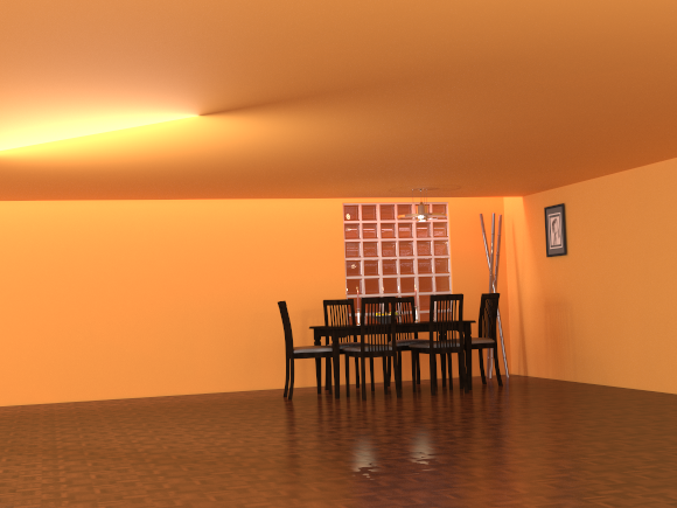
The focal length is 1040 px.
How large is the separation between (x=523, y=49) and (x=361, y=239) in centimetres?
589

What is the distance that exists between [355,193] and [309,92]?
4.31 m

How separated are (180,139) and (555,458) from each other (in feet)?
8.92

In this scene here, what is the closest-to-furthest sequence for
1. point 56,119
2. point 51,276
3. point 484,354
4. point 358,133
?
point 56,119
point 358,133
point 51,276
point 484,354

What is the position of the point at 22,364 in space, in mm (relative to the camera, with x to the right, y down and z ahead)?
(-2713, 954, 8972)

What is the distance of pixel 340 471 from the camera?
4.64 meters

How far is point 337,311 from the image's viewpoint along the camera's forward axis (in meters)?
9.76

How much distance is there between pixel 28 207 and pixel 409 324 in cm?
347

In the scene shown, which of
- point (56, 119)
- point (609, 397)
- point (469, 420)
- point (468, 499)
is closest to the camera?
point (468, 499)

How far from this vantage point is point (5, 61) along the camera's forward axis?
396 cm

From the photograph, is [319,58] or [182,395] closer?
[319,58]

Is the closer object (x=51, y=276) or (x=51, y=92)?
(x=51, y=92)

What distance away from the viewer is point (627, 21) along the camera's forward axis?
368cm

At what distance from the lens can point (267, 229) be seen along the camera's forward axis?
31.6 feet

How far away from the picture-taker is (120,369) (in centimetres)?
919

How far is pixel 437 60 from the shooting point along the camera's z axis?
417 cm

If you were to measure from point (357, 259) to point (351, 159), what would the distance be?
9.88 ft

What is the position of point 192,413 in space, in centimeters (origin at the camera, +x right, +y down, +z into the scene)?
(-106, 116, 755)

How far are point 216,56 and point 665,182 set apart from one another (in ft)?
15.1

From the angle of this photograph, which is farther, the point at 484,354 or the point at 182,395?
the point at 484,354

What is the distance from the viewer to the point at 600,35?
3867 mm

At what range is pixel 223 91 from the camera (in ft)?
15.2

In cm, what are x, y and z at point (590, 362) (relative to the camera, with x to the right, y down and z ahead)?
(213, 92, 870)
